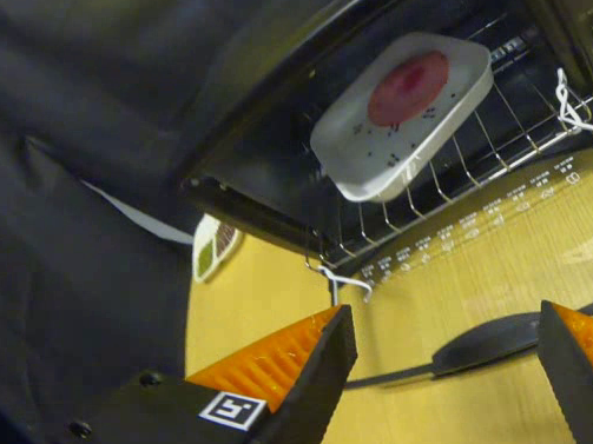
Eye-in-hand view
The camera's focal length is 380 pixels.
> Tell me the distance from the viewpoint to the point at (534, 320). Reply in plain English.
The image puts the point at (534, 320) at a depth of 19.0 centimeters.
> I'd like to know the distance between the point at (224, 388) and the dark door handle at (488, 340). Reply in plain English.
distance from the point at (224, 388) to the dark door handle at (488, 340) is roughly 18.0 centimeters
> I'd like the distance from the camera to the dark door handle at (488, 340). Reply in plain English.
From the look of it, the dark door handle at (488, 340) is 21.0 centimeters from the camera.
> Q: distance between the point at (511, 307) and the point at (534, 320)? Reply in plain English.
The estimated distance from the point at (534, 320) to the point at (511, 307) is 2.2 centimeters.
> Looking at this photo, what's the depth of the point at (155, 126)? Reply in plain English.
From the look of it, the point at (155, 126) is 71.6 centimeters from the camera.
